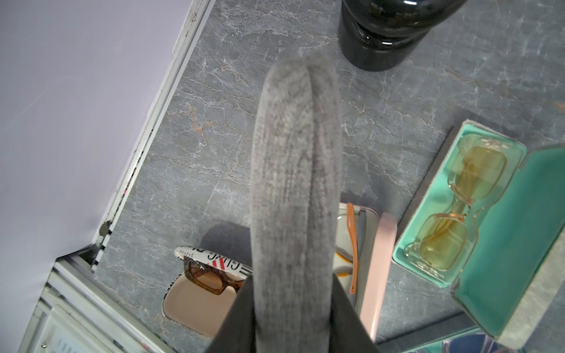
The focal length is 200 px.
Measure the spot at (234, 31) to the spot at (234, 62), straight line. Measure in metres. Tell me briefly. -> The spot at (234, 31) and the spot at (234, 62) sit about 0.038 metres from each other.
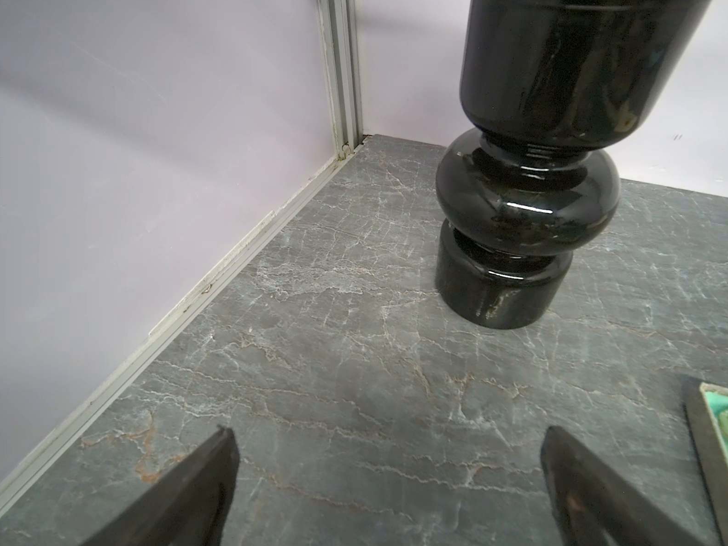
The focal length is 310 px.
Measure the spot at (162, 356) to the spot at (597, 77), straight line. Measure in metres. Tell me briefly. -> The spot at (162, 356) and the spot at (597, 77) sit about 0.288 metres from each other.
